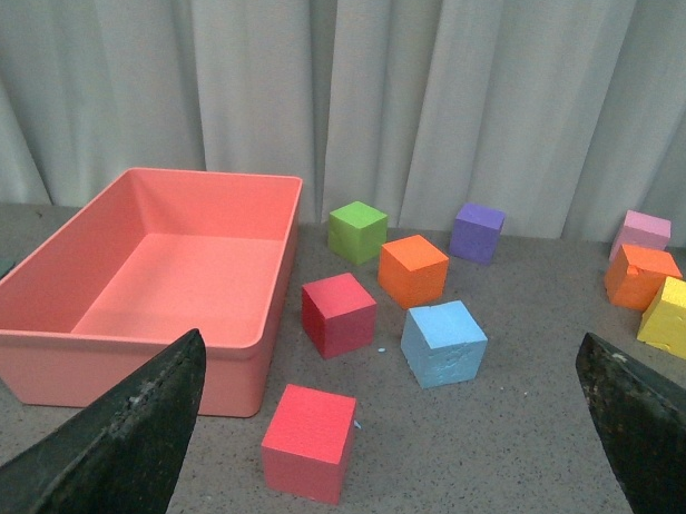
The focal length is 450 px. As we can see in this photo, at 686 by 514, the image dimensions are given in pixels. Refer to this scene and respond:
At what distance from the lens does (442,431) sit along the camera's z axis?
0.407 metres

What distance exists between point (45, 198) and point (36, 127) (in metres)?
0.119

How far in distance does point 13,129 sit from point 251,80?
1.243 feet

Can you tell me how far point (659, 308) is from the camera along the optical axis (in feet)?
1.632

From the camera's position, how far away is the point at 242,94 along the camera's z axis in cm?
63.1

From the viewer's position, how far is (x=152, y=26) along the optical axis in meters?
0.591

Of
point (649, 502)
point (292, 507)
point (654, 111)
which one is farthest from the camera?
point (654, 111)

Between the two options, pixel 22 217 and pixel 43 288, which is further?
pixel 22 217

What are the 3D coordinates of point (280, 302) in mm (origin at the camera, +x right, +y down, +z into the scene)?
(-69, 49, 487)

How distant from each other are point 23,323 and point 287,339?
254mm

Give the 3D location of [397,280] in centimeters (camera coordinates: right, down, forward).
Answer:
(6.7, 3.0, 55.4)

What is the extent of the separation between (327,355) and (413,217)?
1.056ft

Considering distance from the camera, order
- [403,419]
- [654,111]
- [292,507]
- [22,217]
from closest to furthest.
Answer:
[292,507] < [403,419] < [654,111] < [22,217]

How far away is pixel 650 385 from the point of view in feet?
0.257

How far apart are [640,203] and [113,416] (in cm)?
79.1

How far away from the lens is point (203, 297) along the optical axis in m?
0.552

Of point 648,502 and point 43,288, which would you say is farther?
point 43,288

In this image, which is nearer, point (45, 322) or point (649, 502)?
point (649, 502)

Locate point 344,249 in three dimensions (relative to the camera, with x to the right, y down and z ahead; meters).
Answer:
(0.003, -0.010, 0.638)

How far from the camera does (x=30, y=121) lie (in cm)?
68.7

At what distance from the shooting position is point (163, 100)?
643mm

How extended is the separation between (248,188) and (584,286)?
49.2 cm

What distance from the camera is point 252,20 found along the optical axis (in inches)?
22.82
